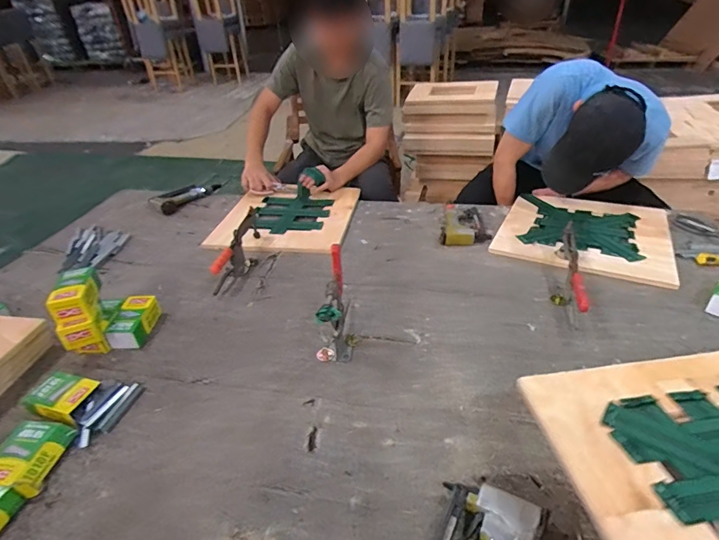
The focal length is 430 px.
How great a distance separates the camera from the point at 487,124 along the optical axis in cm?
205.6

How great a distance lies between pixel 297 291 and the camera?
3.544ft

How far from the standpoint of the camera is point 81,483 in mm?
669

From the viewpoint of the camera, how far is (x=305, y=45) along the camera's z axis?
155.1 centimetres

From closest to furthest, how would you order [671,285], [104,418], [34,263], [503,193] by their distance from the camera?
1. [104,418]
2. [671,285]
3. [34,263]
4. [503,193]

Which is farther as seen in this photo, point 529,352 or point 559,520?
point 529,352

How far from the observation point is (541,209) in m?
1.340

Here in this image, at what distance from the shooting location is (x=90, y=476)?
2.229ft

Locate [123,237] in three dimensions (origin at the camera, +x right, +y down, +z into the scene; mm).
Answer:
(-729, -101, 1319)

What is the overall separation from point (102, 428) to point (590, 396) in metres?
0.793

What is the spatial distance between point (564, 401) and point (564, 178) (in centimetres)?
78.3

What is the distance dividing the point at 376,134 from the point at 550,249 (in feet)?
2.451

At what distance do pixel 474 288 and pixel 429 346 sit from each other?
0.787 ft

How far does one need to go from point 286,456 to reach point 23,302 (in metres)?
0.871

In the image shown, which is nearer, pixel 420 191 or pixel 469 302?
pixel 469 302

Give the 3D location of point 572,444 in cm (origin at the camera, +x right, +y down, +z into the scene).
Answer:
(26.1, 21.5, 52.4)

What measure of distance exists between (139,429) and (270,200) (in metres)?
0.894

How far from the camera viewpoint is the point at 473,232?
1229 millimetres

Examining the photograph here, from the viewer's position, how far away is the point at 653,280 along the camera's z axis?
3.330 feet

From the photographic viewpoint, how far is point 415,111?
2163mm

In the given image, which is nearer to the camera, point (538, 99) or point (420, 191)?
point (538, 99)

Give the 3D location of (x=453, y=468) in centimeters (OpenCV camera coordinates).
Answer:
(14.7, 31.1, 66.6)

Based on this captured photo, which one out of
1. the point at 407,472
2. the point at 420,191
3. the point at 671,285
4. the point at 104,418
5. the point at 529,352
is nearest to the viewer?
the point at 407,472
